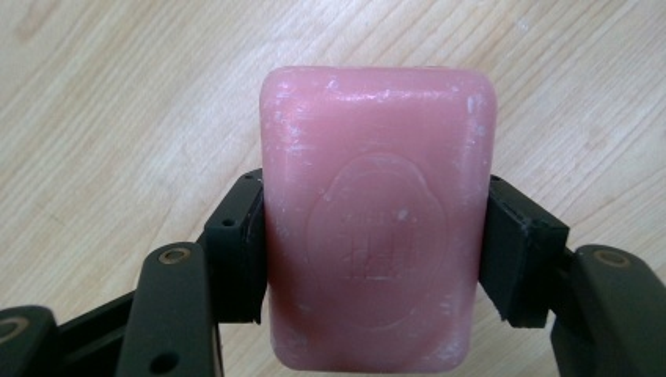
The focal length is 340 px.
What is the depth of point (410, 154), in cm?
7.6
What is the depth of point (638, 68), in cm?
13.7
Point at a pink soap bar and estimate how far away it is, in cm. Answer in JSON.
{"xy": [377, 132], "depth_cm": 7.5}
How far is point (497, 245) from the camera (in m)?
0.081
